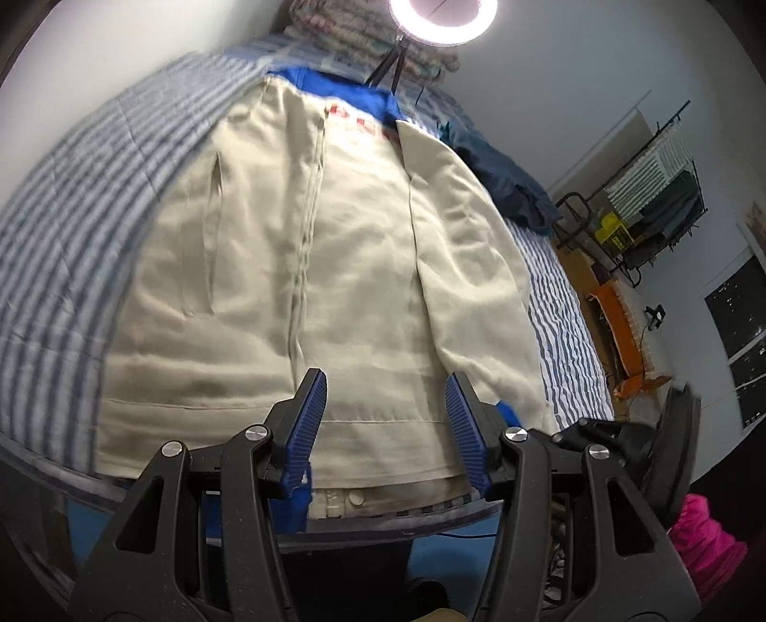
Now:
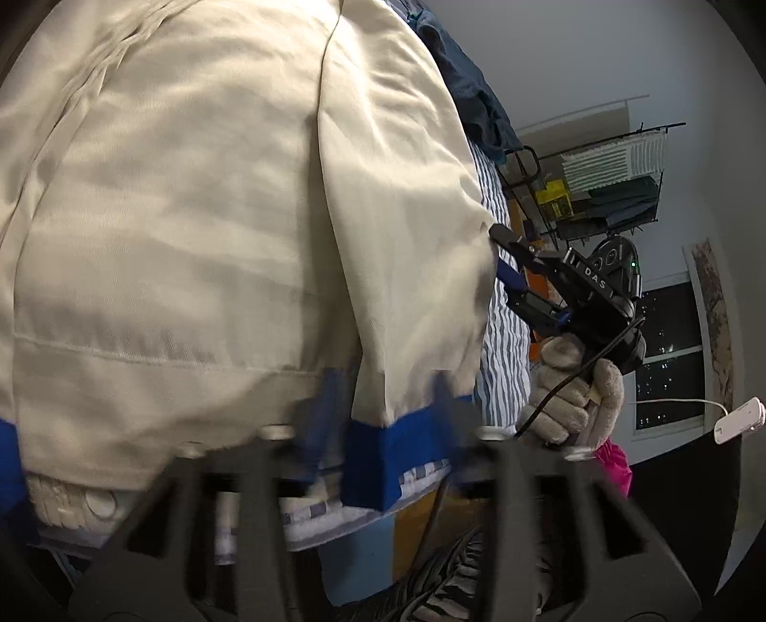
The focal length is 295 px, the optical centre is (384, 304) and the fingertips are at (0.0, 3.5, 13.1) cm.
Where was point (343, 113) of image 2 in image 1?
[431, 255]
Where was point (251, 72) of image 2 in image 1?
[380, 254]
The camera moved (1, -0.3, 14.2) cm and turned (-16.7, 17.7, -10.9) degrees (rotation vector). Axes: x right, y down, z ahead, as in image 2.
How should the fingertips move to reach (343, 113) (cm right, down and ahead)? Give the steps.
Same point in image 1: (431, 255)
Lens distortion: too large to triangulate
Depth ≈ 16.3 cm
Right of the camera ≈ -2.7 cm
Down from the camera ≈ -12.5 cm
Offset = (right, down, depth) − fingertips = (-2.7, -12.5, 16.3) − (0.0, 3.5, 13.1) = (-2.7, -16.0, 3.2) cm
If I closed now, would that point be between the fingertips? no
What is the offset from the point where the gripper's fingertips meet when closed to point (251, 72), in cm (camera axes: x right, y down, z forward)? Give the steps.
Same point in image 1: (380, 254)
Lens distortion: too large to triangulate
Depth ≈ 11.9 cm
Right of the camera ≈ -7.8 cm
Down from the camera ≈ -13.6 cm
Offset = (right, down, depth) − fingertips = (-7.8, -13.6, 11.9) − (0.0, 3.5, 13.1) = (-7.8, -17.1, -1.2) cm
If I closed now, would that point be between the fingertips? no
